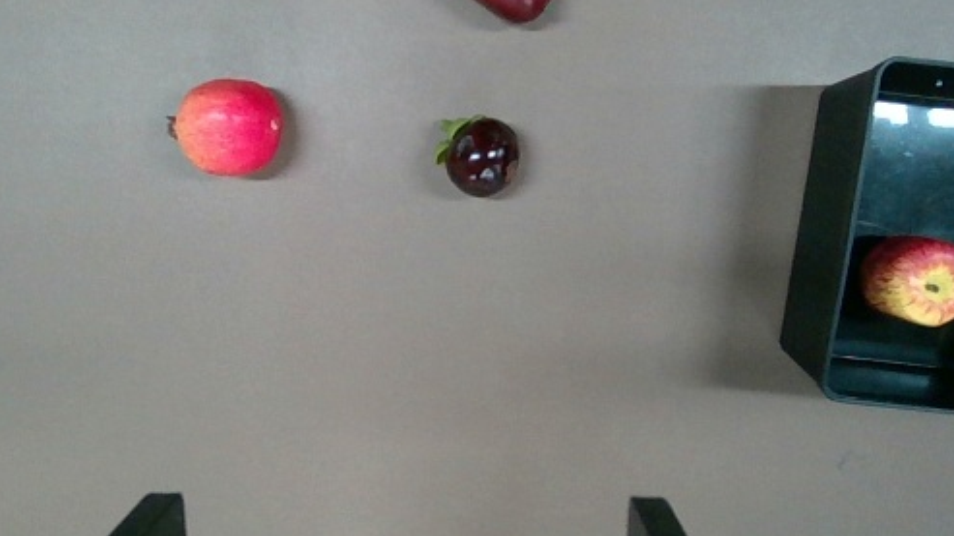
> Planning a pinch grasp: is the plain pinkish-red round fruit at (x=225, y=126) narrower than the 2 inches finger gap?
no
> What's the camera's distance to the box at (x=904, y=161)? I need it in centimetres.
Somewhere near 60.7 centimetres.
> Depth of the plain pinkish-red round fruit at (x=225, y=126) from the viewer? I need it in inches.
Looks like 21.8 inches.
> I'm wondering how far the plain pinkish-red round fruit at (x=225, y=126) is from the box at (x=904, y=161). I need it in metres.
Estimated: 0.539 metres.
